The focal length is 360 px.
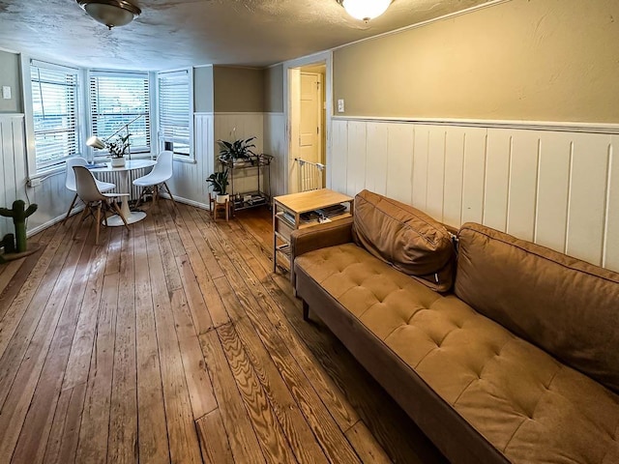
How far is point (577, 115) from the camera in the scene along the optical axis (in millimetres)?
1678

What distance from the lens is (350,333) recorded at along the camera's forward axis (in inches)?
72.1

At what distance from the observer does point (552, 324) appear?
1483mm

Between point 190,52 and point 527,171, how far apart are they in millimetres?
3469

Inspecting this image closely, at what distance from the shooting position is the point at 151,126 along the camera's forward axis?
591 centimetres

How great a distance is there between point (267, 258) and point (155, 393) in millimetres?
1887

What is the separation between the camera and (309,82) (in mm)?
4883

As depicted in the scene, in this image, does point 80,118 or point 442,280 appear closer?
point 442,280

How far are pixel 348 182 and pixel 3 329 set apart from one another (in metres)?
2.79

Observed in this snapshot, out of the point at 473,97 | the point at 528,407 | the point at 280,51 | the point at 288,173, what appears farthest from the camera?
the point at 288,173

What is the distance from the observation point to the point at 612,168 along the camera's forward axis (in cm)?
155

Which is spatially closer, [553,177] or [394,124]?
[553,177]

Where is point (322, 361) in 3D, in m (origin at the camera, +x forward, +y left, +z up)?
(2.14, -0.08, -0.76)

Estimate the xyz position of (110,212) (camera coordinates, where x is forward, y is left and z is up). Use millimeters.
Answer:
(5109, 2791, 278)

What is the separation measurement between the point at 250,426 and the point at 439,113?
2.11 meters

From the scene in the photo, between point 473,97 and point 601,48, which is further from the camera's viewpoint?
point 473,97

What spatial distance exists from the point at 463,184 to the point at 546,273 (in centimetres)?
81

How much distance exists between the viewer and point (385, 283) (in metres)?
2.03

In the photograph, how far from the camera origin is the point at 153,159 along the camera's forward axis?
19.7ft

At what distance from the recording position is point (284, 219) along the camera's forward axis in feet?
10.0

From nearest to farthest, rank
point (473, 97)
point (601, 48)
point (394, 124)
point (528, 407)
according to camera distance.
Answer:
point (528, 407) < point (601, 48) < point (473, 97) < point (394, 124)

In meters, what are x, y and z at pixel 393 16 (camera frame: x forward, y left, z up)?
(2.29, -0.53, 1.35)

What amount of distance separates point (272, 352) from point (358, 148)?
6.07 feet
